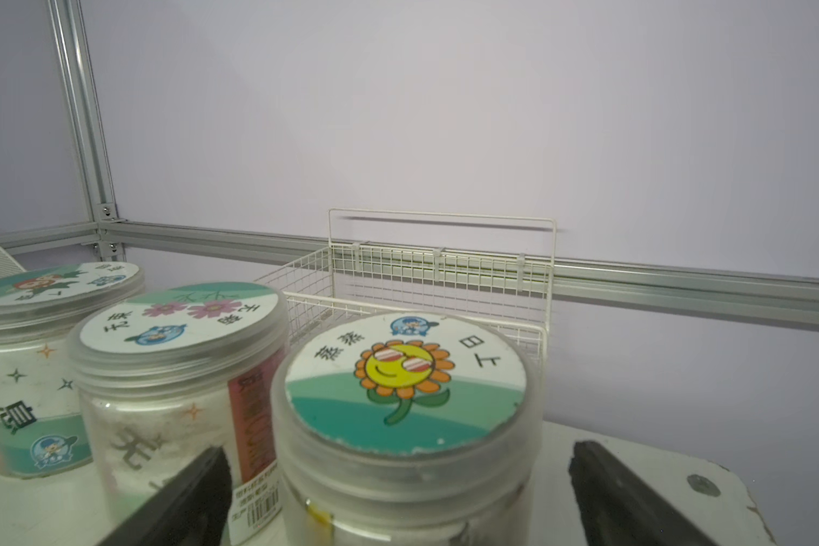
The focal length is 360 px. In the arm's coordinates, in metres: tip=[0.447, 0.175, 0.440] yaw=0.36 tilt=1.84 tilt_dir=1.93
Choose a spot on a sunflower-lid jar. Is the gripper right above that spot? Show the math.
Sunflower-lid jar: at (405, 388)
Where the gripper would land: (400, 463)
Error right in the image: about 0.002 m
Error up in the image: about 0.010 m
Image right, in the arm's axes = (cos(yaw), sin(yaw)) = (cos(0.36), sin(0.36)) = (0.936, 0.352)
Image up, in the arm's axes = (-sin(yaw), cos(yaw)) = (-0.352, 0.936)
Move = error right * image right + error up * image up = 0.002 * (0.936, 0.352) + 0.010 * (-0.352, 0.936) = (-0.002, 0.010) m
New position = tip + move = (0.447, 0.175) + (-0.002, 0.010) = (0.445, 0.185) m
Distance to move = sqrt((-0.002)^2 + 0.010^2) = 0.010 m
Lined up (within 0.02 m)? 0.010 < 0.02, so yes
